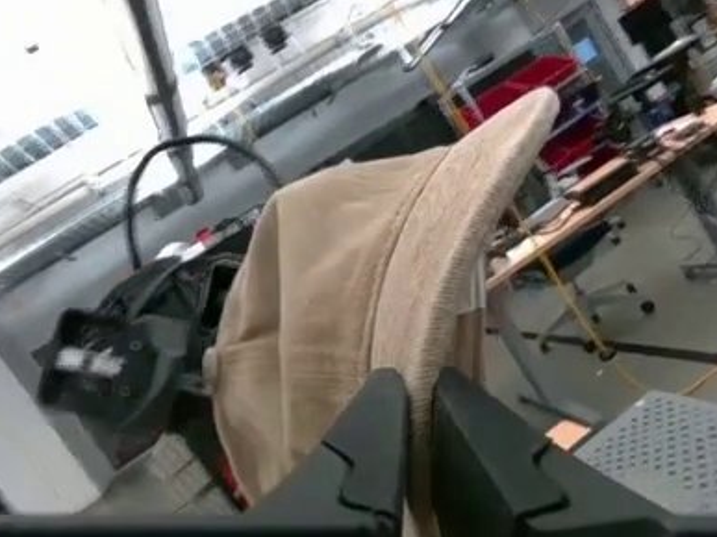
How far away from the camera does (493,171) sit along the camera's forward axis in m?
0.101

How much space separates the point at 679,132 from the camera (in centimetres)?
273.5

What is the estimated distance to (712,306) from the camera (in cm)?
276.5

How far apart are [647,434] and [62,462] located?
209.10 inches

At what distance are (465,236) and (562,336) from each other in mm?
3556

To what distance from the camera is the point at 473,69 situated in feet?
17.602

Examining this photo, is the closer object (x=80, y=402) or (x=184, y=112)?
(x=80, y=402)

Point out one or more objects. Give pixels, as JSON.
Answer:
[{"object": "fabric", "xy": [369, 286]}]

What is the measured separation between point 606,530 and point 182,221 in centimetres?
544.1

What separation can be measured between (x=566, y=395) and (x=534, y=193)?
3.584ft

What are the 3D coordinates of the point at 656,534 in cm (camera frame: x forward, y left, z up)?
(3.6, -1.8, -1.6)

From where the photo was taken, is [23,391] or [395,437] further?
[23,391]

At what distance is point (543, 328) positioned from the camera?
11.648ft

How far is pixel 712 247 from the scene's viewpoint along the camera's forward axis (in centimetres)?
326.1

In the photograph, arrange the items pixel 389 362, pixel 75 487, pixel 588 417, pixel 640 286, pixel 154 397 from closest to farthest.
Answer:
pixel 389 362 < pixel 154 397 < pixel 588 417 < pixel 640 286 < pixel 75 487

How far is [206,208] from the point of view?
5.263 metres

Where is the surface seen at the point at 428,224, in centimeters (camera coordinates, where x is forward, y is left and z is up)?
(11.3, -1.3, 0.8)

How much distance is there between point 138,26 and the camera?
2317 mm
